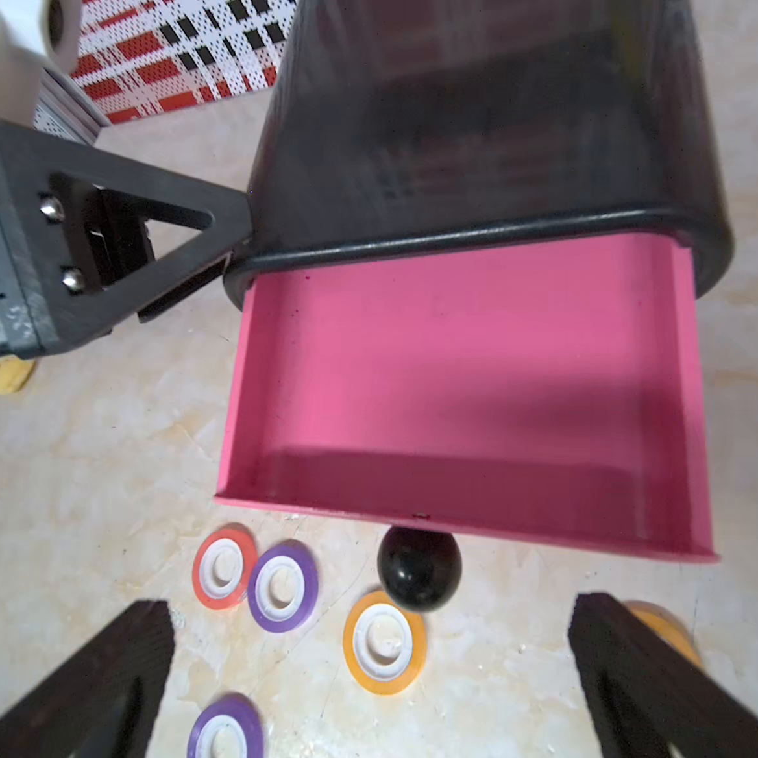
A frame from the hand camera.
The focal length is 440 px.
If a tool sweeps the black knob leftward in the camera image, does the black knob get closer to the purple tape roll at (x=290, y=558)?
yes
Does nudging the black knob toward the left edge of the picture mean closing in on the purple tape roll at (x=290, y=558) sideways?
yes
